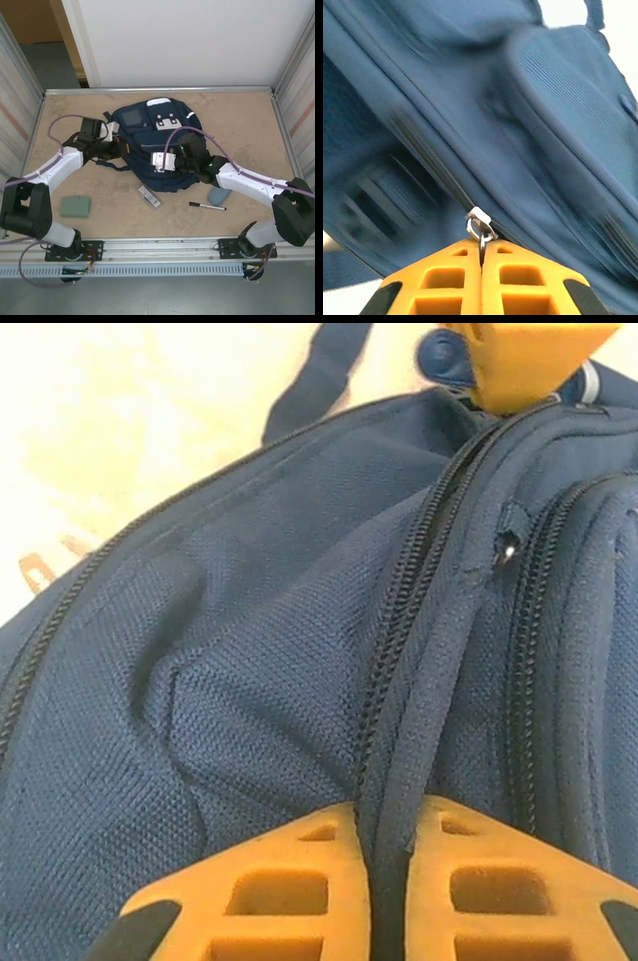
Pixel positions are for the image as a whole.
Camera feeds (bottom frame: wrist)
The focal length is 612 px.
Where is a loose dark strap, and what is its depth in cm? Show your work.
Pixel: (321, 339)
Edge pixels: (301, 368), (344, 391)
Size in pixels = sqrt((344 - 301)**2 + (391 - 368)**2) = 49 px
Physical size ~ 2.3 cm
Depth = focal length * physical size / size in pixels = 612 * 2.3 / 49 = 28.7 cm
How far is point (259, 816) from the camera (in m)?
0.115
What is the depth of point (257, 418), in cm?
27.2
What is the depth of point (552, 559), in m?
0.119
